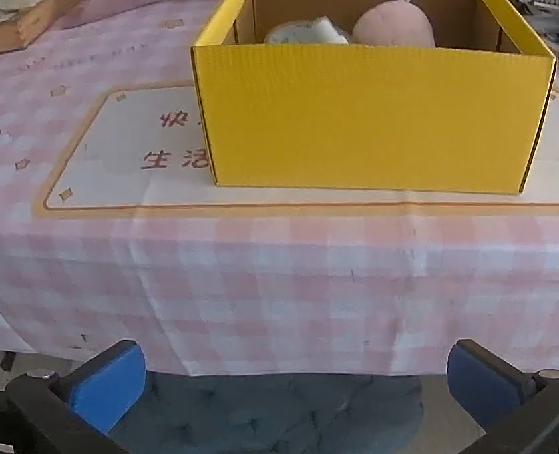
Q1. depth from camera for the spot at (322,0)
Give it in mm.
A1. It's roughly 471 millimetres from the lens.

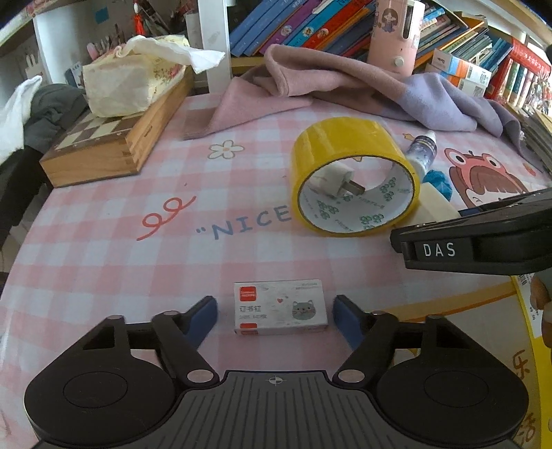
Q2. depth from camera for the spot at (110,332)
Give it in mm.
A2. It's roughly 78 millimetres from the lens.

